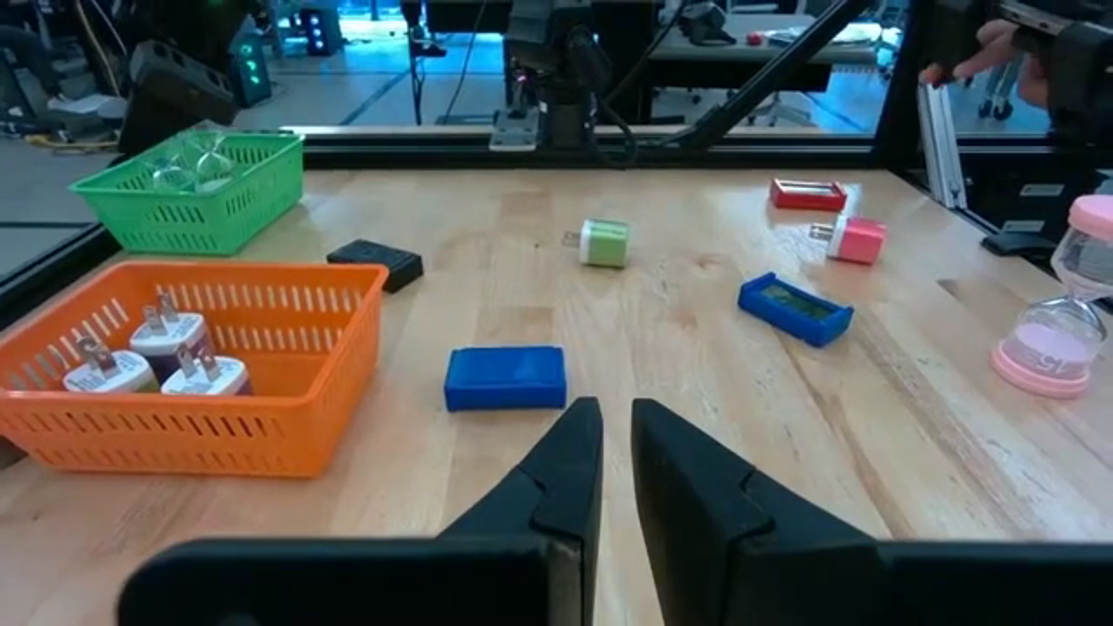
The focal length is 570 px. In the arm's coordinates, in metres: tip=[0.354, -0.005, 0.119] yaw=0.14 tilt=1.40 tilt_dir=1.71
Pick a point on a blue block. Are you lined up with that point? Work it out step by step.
Blue block: pixel (505, 378)
Spot straight below the gripper: below the image
Gap right in the image ~ -0.039 m
Gap up in the image ~ 0.149 m
Image right, in the arm's axes = (cos(yaw), sin(yaw)) = (cos(0.14), sin(0.14)) = (0.990, 0.140)
Image up, in the arm's axes = (-sin(yaw), cos(yaw)) = (-0.140, 0.990)
Move = gap right * image right + gap up * image up = -0.039 * (0.990, 0.140) + 0.149 * (-0.140, 0.990) = (-0.059, 0.142) m
Goal = tip + move = (0.354, -0.005) + (-0.059, 0.142) = (0.295, 0.137) m
Distance to move = sqrt((-0.059)**2 + 0.142**2) = 0.154 m
Lined up (within 0.02 m)? 0.154 >= 0.02, so no
